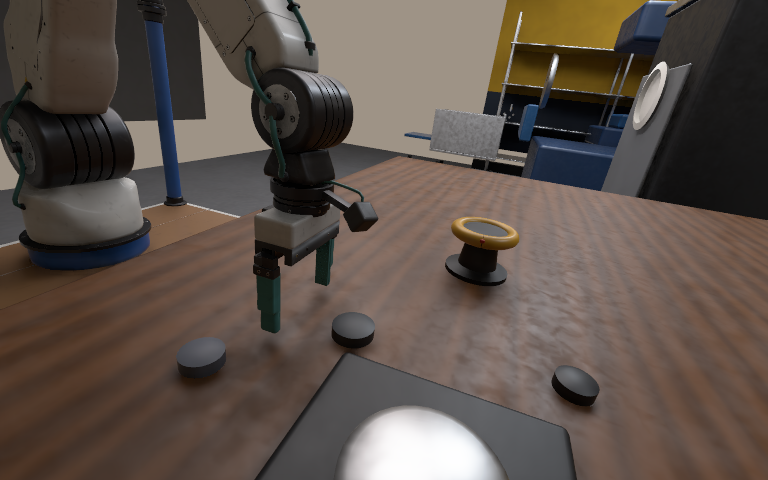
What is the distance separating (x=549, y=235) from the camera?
0.86 meters

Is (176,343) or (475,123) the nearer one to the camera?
(176,343)

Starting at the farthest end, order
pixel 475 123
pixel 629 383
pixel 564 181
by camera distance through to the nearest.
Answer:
1. pixel 475 123
2. pixel 564 181
3. pixel 629 383

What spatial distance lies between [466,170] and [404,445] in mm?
1459

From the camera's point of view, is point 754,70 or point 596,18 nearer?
point 754,70

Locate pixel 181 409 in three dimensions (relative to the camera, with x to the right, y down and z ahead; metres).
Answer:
(-0.177, 0.148, 0.302)

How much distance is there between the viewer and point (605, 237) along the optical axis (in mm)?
897

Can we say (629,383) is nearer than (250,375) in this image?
No

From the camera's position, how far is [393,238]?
2.367 feet

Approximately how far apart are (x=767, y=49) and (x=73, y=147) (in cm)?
256.1

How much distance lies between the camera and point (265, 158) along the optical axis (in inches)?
218.42

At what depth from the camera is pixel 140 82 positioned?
24.572ft

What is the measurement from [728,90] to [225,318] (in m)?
2.38

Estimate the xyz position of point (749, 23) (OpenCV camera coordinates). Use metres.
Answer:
(1.659, -0.983, 1.567)

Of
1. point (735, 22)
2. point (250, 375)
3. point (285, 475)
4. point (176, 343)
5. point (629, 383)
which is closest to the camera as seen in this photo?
point (285, 475)

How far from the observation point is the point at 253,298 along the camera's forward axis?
466mm

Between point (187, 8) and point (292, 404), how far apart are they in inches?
417.25

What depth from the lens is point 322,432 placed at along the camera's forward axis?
0.885ft

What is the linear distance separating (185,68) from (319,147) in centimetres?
1020.4

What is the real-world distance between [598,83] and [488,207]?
20.970ft

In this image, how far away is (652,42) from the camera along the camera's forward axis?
3.47 meters

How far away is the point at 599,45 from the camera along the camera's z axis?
5.68 meters

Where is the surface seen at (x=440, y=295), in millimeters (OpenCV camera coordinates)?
(87, 85, 531)
